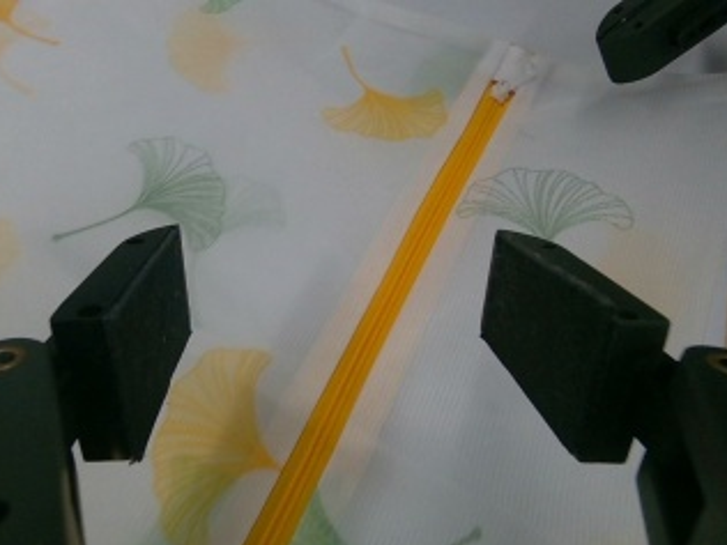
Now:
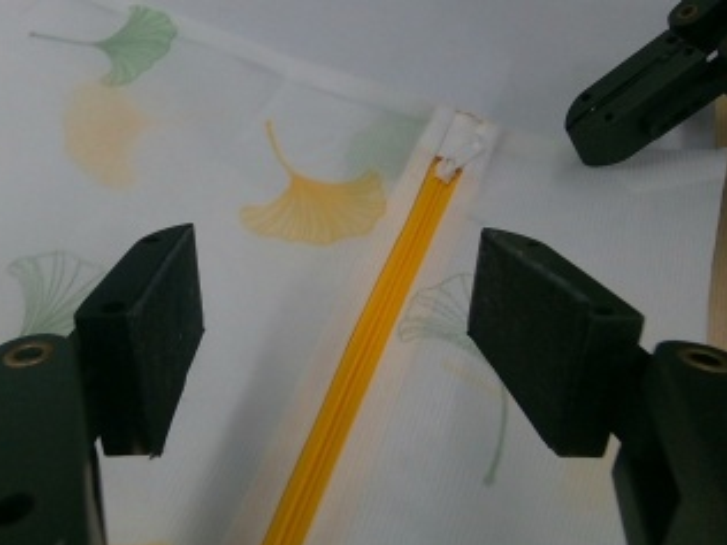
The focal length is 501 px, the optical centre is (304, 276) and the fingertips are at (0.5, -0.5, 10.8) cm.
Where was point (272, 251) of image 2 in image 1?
[349, 145]
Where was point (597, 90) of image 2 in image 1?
[627, 4]
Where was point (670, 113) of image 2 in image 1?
[699, 21]
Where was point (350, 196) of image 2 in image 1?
[416, 108]
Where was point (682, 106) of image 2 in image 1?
[710, 14]
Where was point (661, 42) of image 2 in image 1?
out of view
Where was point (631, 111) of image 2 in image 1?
[660, 18]
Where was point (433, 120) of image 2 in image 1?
[490, 51]
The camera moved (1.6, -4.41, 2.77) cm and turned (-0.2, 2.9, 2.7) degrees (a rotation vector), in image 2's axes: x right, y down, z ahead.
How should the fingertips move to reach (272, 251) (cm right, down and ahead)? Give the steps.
Match in image 1: (349, 145)
Lens distortion: small
Corrected for the turn = (349, 145) rotated by (0.2, -2.9, -2.7) degrees = (317, 142)
Disparity in y = 142 − 251 = -109 px
Pixels from centre = 142 − 276 = -134 px
Depth = (focal length × move down − pixels from centre × move ahead) / disparity = (501 × (-4.41) − (-134) × 2.77) / (-109) = (-2209.41 − (-371.18)) / (-109) = -1838.23 / (-109) = 16.9 cm
Right of the camera = (x − centre x) × depth / focal length = (272 − 304) × 16.9 / 501 = -1.1 cm
Down from the camera = (y − centre y) × depth / focal length = (251 − 276) × 16.9 / 501 = -0.8 cm
From the fingertips = (right, down, depth) − fingertips = (-1.1, -0.8, 16.9) − (0.5, -0.5, 10.8) = (-1.6, -0.3, 6.1) cm
Between the fingers? no
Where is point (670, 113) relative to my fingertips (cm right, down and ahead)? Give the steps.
Match in image 1: (699, 21)
Lens distortion: small
Corrected for the turn = (699, 21) rotated by (0.2, -2.9, -2.7) degrees = (648, 11)
Disparity in y = 11 − 113 = -102 px
Pixels from centre = 11 − 276 = -265 px
Depth = (focal length × move down − pixels from centre × move ahead) / disparity = (501 × (-4.41) − (-265) × 2.77) / (-102) = (-2209.41 − (-734.05)) / (-102) = -1475.36 / (-102) = 14.5 cm
Right of the camera = (x − centre x) × depth / focal length = (670 − 304) × 14.5 / 501 = 10.6 cm
Down from the camera = (y − centre y) × depth / focal length = (113 − 276) × 14.5 / 501 = -4.7 cm
From the fingertips = (right, down, depth) − fingertips = (10.6, -4.7, 14.5) − (0.5, -0.5, 10.8) = (10.1, -4.2, 3.7) cm
Between the fingers? no
